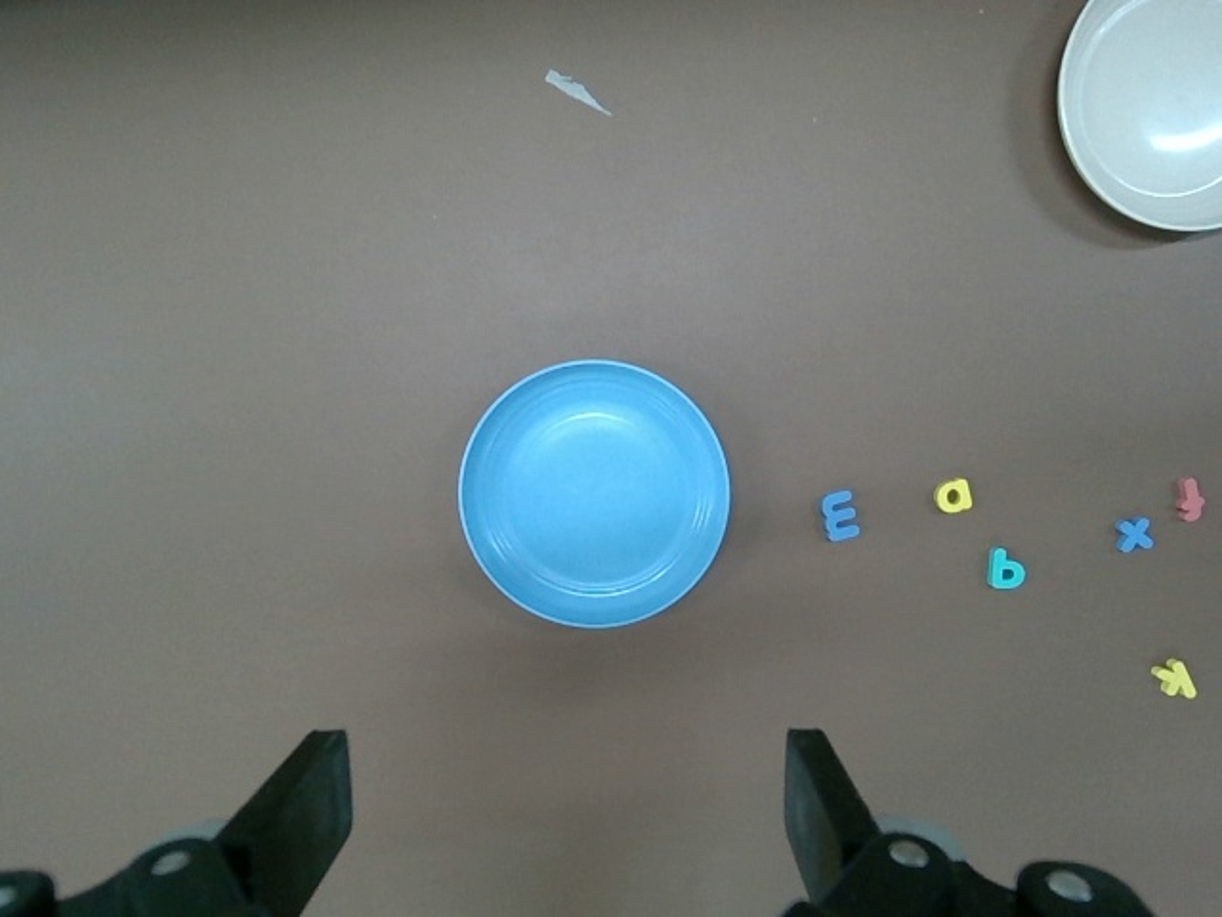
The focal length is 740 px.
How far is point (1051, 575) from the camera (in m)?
0.572
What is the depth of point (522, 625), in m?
0.574
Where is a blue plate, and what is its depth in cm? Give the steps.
Position in the image: (596, 476)
Endpoints: (459, 494), (728, 494)
Size in the image = 728 − 459 = 269 px
Real size ≈ 19.6 cm
Distance from the camera = focal length × real size / size in the image = 740 × 19.6 / 269 = 53.9 cm
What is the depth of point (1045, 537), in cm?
56.9
